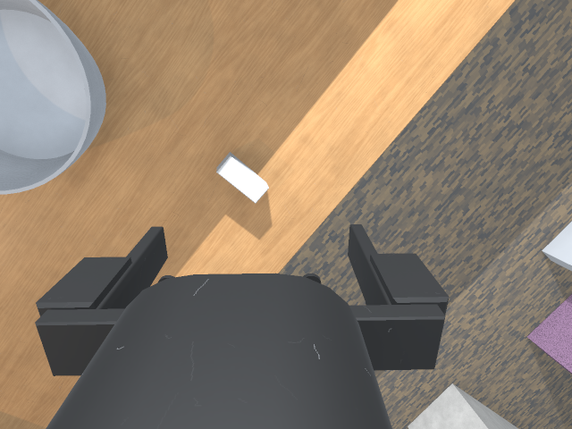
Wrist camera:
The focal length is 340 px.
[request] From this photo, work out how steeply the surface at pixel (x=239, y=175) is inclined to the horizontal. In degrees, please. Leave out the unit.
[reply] 0
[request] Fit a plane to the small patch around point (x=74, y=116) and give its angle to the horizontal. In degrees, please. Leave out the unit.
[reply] 0
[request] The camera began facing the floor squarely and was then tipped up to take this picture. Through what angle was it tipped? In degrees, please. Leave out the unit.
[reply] 22
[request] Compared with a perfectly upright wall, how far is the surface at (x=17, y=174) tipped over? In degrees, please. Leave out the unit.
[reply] 9
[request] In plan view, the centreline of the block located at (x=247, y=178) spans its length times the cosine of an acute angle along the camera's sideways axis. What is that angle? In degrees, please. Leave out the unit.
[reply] 42
